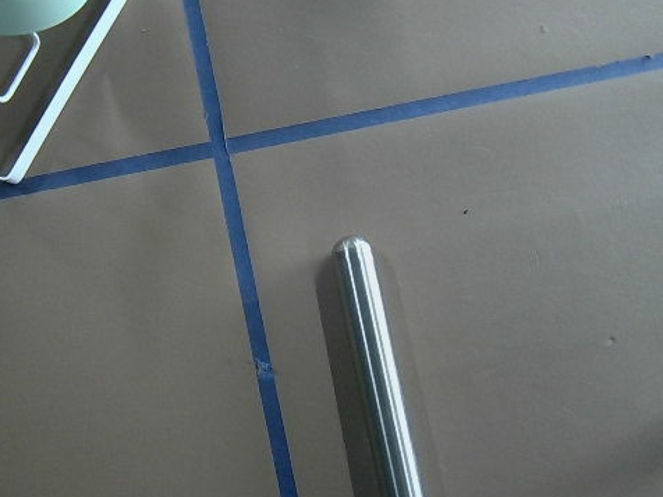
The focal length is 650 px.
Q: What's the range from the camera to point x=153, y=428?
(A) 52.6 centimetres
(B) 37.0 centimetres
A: B
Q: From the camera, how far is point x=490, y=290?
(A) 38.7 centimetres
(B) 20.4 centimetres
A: A
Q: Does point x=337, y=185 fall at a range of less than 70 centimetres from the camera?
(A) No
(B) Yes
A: B
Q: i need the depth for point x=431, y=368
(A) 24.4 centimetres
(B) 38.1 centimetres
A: B
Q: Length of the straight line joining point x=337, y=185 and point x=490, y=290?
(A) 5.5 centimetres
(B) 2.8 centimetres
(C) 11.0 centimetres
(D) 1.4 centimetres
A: C
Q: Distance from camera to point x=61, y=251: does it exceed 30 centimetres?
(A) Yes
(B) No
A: A
